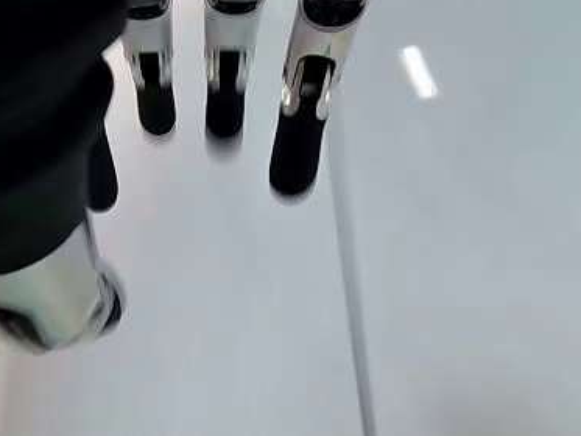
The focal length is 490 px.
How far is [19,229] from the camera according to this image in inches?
2.57

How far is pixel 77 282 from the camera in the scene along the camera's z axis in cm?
11.2

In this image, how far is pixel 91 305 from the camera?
124mm

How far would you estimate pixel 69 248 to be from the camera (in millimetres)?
100

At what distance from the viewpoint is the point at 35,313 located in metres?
0.110

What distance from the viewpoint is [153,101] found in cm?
15.5

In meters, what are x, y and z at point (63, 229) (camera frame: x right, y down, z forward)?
(-0.037, 0.002, 0.075)

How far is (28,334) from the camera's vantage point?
118 mm

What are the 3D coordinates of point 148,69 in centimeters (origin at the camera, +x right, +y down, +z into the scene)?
(-4.3, -4.6, 14.6)

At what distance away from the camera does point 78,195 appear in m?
0.073

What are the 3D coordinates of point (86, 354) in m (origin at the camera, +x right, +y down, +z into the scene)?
(-0.347, 0.236, 0.789)

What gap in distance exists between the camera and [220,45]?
6.85 inches
